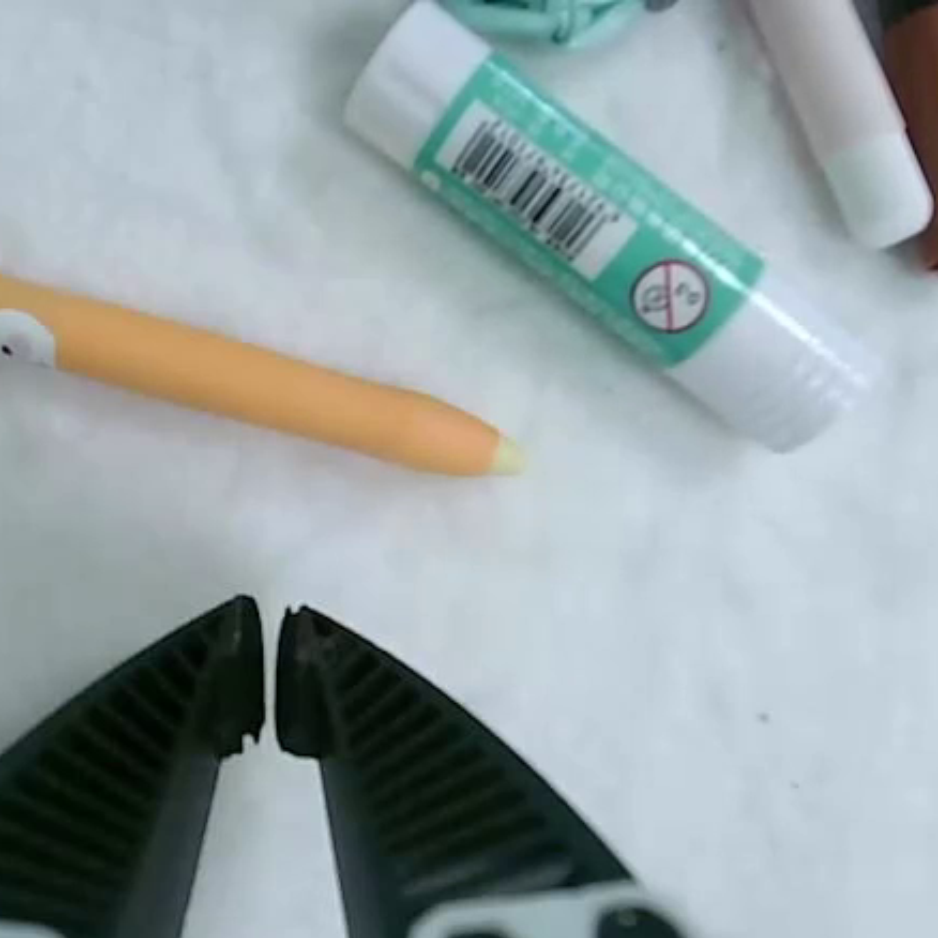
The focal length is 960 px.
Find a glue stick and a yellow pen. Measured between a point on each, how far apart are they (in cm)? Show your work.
Glue stick: pixel (611, 225), depth: about 14.3 cm
Yellow pen: pixel (56, 326), depth: about 13.2 cm
Gap across the image: about 8.1 cm
Depth gap = 14.3 - 13.2 = 1.1 cm
Total distance = sqrt(gap across the image^2 + depth gap^2) = sqrt(8.1^2 + 1.1^2) = 8.2 cm
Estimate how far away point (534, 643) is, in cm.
15.5
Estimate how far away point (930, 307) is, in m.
0.169
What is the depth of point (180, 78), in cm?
15.0
